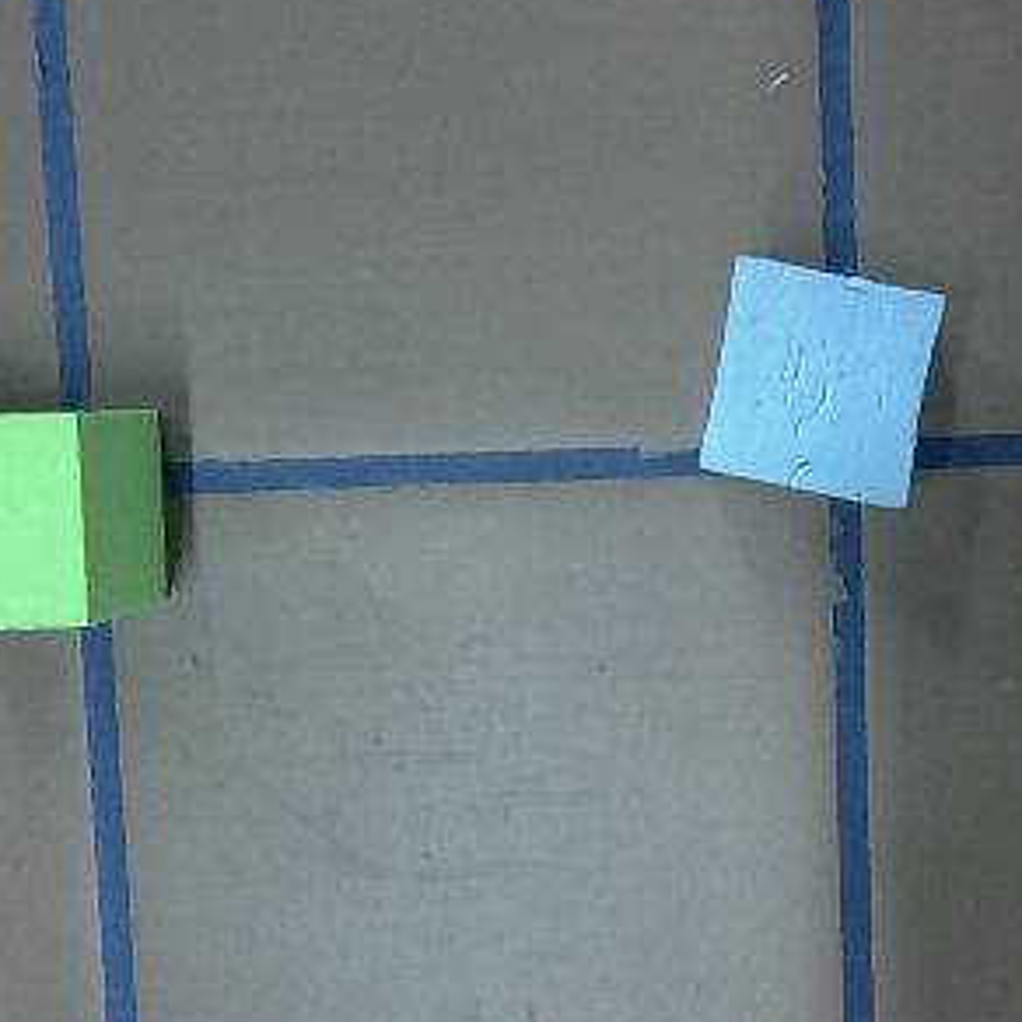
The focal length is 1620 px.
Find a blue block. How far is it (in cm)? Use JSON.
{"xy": [824, 355], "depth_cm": 45.9}
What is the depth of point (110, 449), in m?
0.48
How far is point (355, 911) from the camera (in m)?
0.53
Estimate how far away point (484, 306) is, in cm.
51.6
